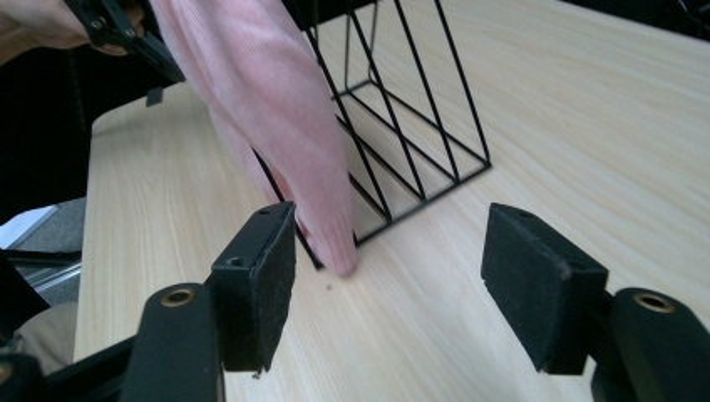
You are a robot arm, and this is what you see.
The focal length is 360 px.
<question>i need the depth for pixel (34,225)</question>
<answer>That's 137.7 cm.</answer>
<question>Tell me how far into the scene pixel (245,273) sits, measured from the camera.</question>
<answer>Looks like 6.9 cm.</answer>
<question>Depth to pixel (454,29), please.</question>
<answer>Looks like 44.5 cm.</answer>
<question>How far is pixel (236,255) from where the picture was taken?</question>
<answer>7.5 cm, roughly.</answer>
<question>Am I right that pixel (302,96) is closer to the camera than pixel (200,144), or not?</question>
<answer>yes</answer>
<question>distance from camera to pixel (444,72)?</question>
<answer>Pixel (444,72) sits about 37.2 cm away.</answer>
